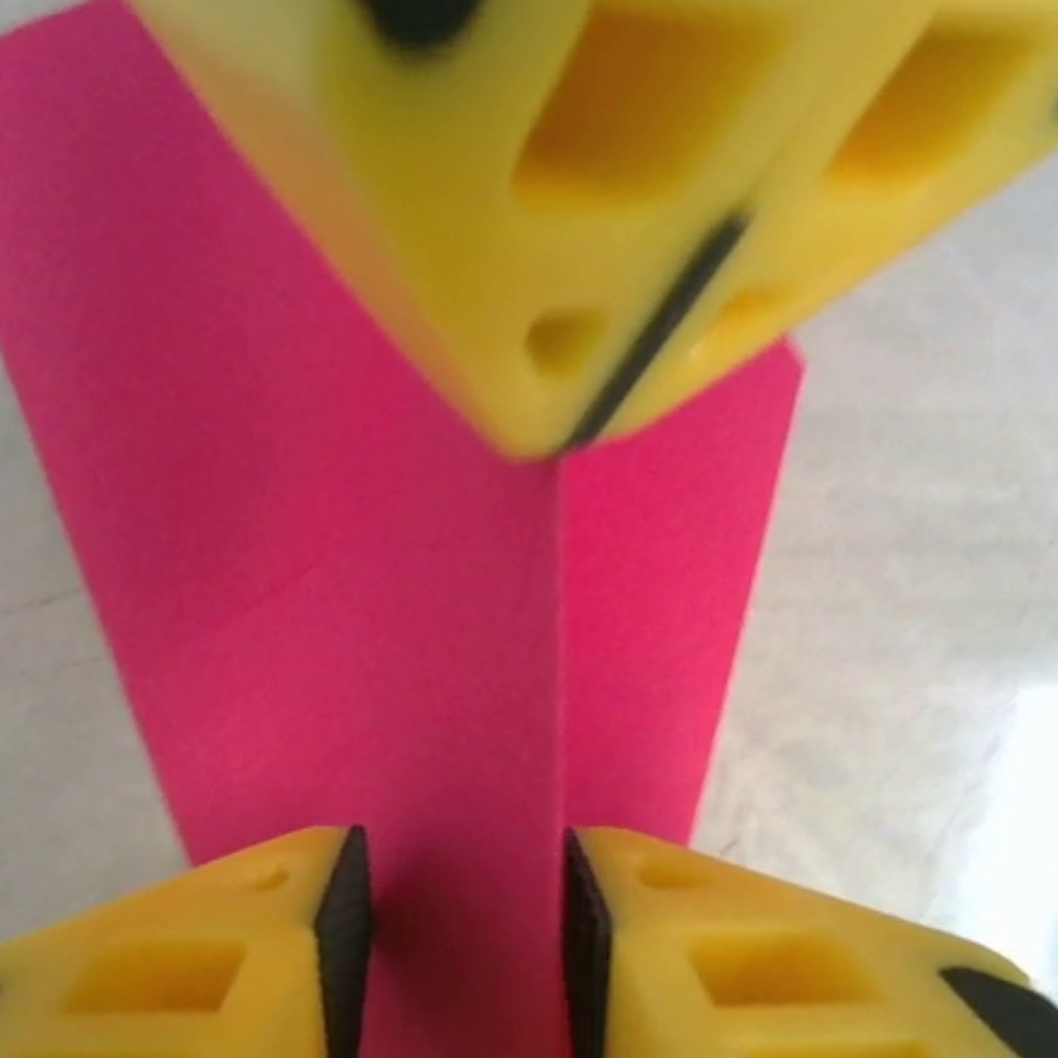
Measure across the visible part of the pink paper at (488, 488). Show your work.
Physical size: about 9.3 cm
Opposite edges: (105, 629), (797, 375)
Size in the image = sqrt((797 - 105)^2 + (629 - 375)^2) = 737 px
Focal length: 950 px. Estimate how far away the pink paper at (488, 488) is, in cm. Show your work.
Depth = focal length * physical size / size in the image = 950 * 9.3 / 737 = 12.0 cm
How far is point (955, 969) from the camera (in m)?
0.06
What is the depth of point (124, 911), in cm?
7.3
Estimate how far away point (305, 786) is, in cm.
10.6
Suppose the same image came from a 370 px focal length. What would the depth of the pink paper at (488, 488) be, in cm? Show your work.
Depth = focal length * physical size / size in the image = 370 * 9.3 / 737 = 4.7 cm
